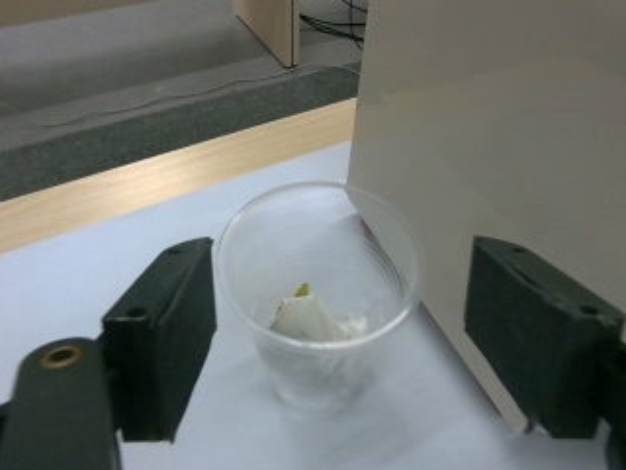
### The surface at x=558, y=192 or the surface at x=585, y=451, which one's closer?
surface at x=558, y=192

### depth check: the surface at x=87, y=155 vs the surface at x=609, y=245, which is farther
surface at x=87, y=155

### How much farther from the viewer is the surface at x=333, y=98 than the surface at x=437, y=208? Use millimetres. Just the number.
1314

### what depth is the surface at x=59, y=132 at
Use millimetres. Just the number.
1338

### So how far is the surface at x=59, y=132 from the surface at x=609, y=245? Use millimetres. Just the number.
1548

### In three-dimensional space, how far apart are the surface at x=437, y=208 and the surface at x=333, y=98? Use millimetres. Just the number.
1395

